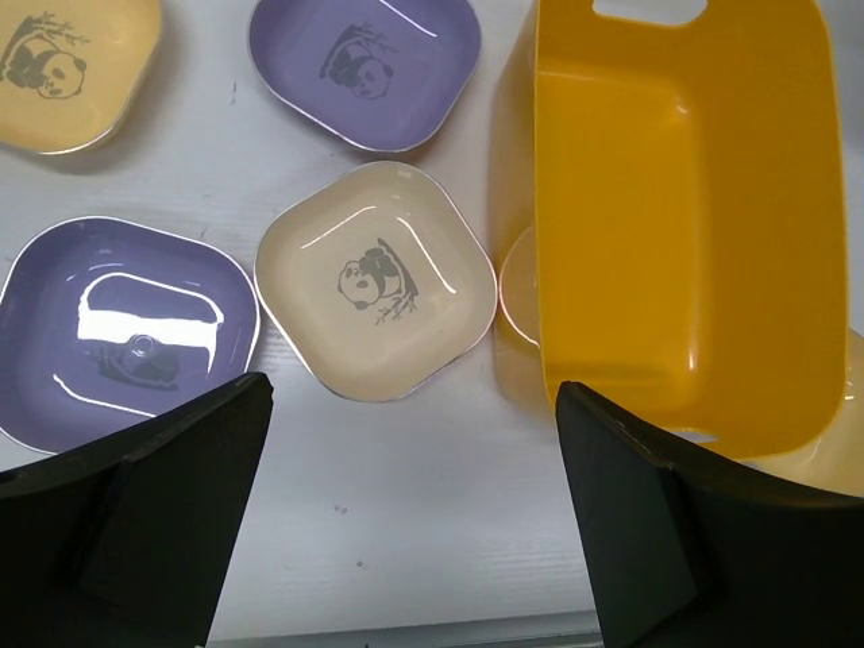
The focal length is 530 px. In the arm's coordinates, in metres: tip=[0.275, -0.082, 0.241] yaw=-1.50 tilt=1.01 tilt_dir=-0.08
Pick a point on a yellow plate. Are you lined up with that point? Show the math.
Yellow plate: at (76, 54)
Going straight down, the gripper lands at: (349, 385)
Error right in the image ≈ -0.185 m
Error up in the image ≈ 0.215 m
Image right, in the arm's axes = (cos(yaw), sin(yaw)) = (cos(-1.50), sin(-1.50)) = (0.071, -0.997)
Image up, in the arm's axes = (-sin(yaw), cos(yaw)) = (0.997, 0.071)
Move = error right · image right + error up · image up = -0.185 · (0.071, -0.997) + 0.215 · (0.997, 0.071) = (0.201, 0.200) m
Goal = tip + move = (0.275, -0.082) + (0.201, 0.200) = (0.476, 0.118) m
Distance to move = √(0.201² + 0.200²) = 0.284 m
Lined up (within 0.02 m)? 0.284 ≥ 0.02, so no
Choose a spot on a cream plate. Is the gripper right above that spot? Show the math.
Cream plate: at (375, 277)
Going straight down, the gripper lands at: (349, 385)
Error right in the image ≈ 0.017 m
Error up in the image ≈ 0.077 m
Image right, in the arm's axes = (cos(yaw), sin(yaw)) = (cos(-1.50), sin(-1.50)) = (0.071, -0.997)
Image up, in the arm's axes = (-sin(yaw), cos(yaw)) = (0.997, 0.071)
Move = error right · image right + error up · image up = 0.017 · (0.071, -0.997) + 0.077 · (0.997, 0.071) = (0.078, -0.011) m
Goal = tip + move = (0.275, -0.082) + (0.078, -0.011) = (0.353, -0.093) m
Distance to move = √(0.078² + (-0.011)²) = 0.079 m
Lined up (within 0.02 m)? 0.079 ≥ 0.02, so no
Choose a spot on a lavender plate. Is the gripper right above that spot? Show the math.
Lavender plate: at (380, 70)
Going straight down, the gripper lands at: (349, 385)
Error right in the image ≈ 0.015 m
Error up in the image ≈ 0.232 m
Image right, in the arm's axes = (cos(yaw), sin(yaw)) = (cos(-1.50), sin(-1.50)) = (0.071, -0.997)
Image up, in the arm's axes = (-sin(yaw), cos(yaw)) = (0.997, 0.071)
Move = error right · image right + error up · image up = 0.015 · (0.071, -0.997) + 0.232 · (0.997, 0.071) = (0.232, 0.002) m
Goal = tip + move = (0.275, -0.082) + (0.232, 0.002) = (0.507, -0.080) m
Distance to move = √(0.232² + 0.002²) = 0.232 m
Lined up (within 0.02 m)? 0.232 ≥ 0.02, so no
